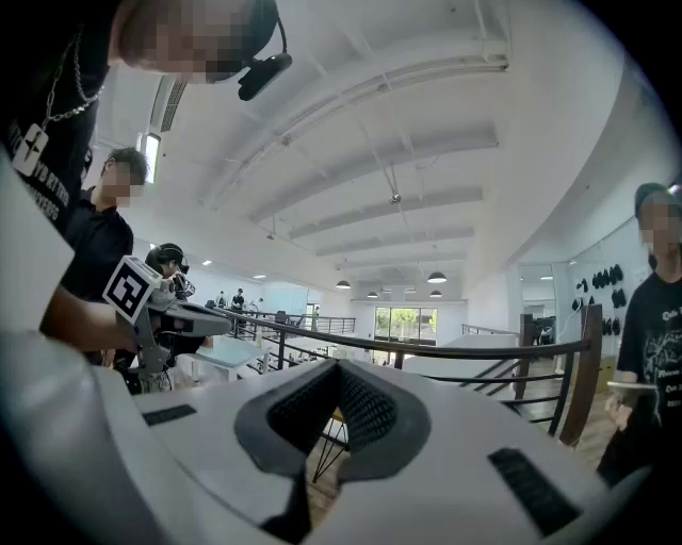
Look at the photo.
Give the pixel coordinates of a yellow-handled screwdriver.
I can't tell, because I don't see any yellow-handled screwdriver.
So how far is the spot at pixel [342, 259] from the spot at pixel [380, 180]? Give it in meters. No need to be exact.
Somewhere around 3.8 m.
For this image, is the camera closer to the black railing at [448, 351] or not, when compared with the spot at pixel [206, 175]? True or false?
True.
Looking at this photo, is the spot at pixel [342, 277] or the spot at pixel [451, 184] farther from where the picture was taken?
The spot at pixel [342, 277] is the farther one.
